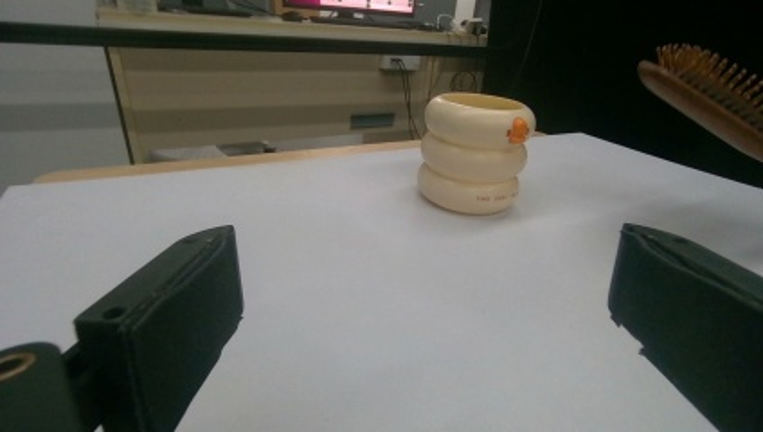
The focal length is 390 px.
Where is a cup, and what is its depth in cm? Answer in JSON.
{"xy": [481, 125], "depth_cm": 33.0}
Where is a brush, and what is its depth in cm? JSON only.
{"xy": [711, 89], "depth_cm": 30.6}
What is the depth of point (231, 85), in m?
1.36
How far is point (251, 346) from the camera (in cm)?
20.8
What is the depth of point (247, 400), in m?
0.18
